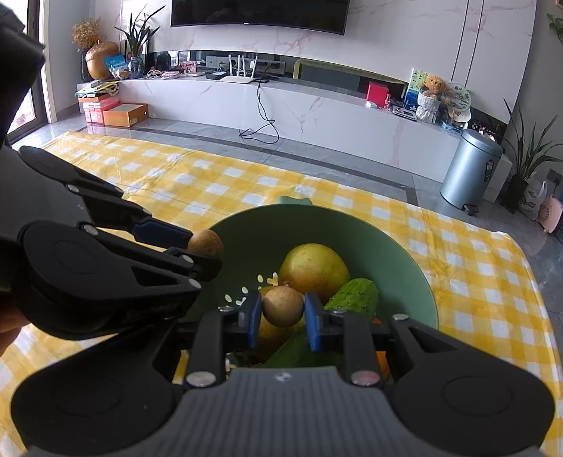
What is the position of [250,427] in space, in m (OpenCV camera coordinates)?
(-0.006, 0.036, 0.041)

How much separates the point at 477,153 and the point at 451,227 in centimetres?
103.5

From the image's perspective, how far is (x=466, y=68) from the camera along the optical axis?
4.031 ft

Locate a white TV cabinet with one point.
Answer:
(325, 115)

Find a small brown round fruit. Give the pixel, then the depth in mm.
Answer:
(206, 244), 192 mm

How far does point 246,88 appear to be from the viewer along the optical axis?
5.017 ft

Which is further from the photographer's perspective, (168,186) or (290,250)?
(168,186)

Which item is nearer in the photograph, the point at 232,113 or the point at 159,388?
the point at 159,388

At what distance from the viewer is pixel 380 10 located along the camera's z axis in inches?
47.37

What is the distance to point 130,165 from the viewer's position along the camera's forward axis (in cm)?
46.1

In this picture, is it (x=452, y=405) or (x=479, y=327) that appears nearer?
(x=452, y=405)

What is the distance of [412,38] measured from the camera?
1254mm

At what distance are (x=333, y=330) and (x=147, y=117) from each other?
7.220ft

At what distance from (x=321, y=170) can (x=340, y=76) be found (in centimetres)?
72.4

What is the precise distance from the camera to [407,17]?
3.850 feet

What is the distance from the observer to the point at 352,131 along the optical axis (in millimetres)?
1513

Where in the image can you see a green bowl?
(400, 257)

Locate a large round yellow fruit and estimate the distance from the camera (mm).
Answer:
(313, 267), 237 mm

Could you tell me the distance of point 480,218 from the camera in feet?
4.112

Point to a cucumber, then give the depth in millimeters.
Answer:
(355, 293), 195 millimeters

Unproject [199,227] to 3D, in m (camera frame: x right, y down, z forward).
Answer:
(-0.105, -0.001, 0.349)

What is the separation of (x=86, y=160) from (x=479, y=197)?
1657mm
